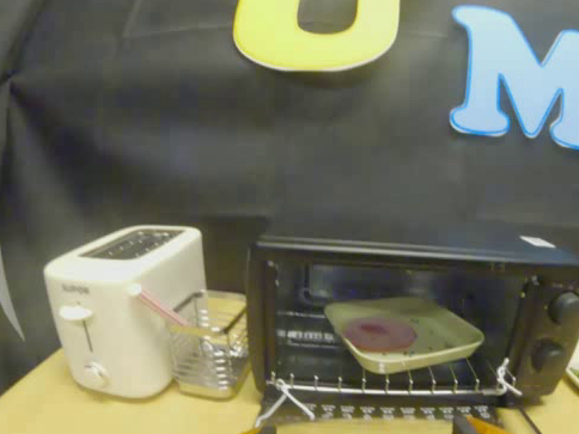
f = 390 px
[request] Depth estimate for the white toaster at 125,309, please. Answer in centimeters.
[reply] 36.1 centimeters
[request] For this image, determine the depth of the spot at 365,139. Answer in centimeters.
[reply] 65.8 centimeters
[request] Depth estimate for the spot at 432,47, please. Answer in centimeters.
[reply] 62.4 centimeters
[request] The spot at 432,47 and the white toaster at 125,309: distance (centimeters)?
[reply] 69.0 centimeters
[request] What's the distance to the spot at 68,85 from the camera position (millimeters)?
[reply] 692 millimeters
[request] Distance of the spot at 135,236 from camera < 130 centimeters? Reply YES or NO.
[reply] YES
